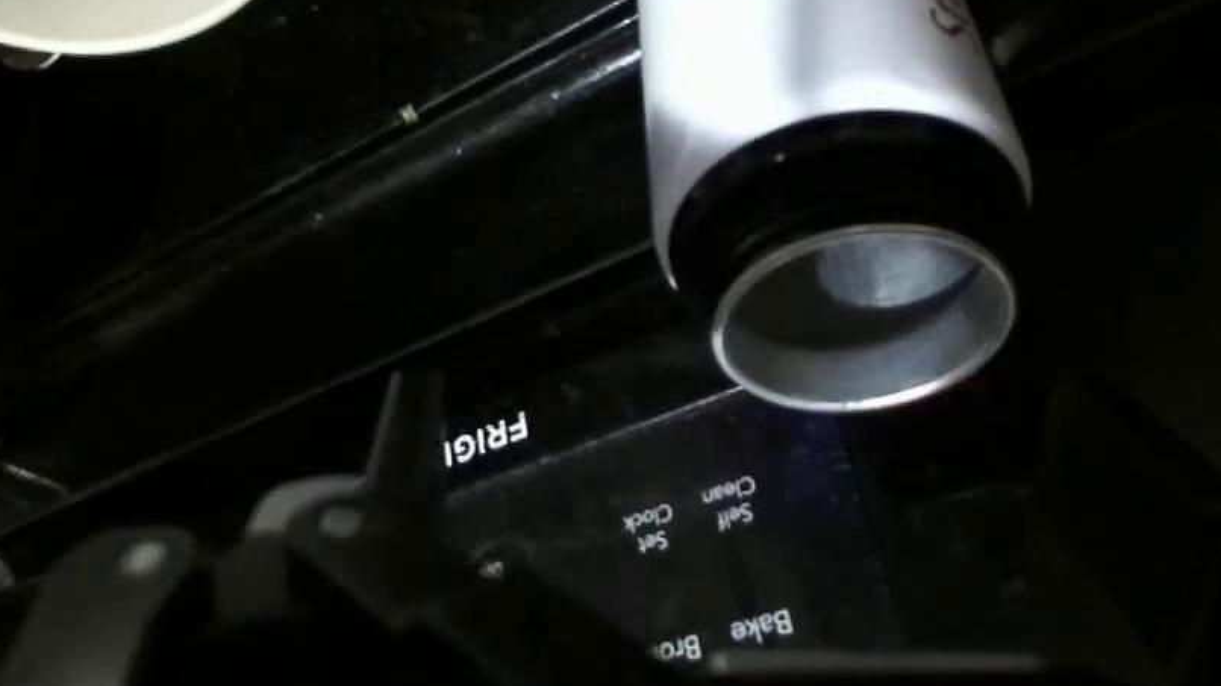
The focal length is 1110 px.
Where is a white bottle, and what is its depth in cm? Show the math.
Pixel: (836, 159)
Edge pixels: (645, 81), (986, 58)
Size in the image = √((986 - 645)² + (81 - 58)²) = 342 px
Actual size ≈ 6.6 cm
Distance from the camera = focal length × actual size / size in the image = 1110 × 6.6 / 342 = 21.4 cm
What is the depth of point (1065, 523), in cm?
15.3
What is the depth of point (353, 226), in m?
0.472
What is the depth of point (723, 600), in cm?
27.0
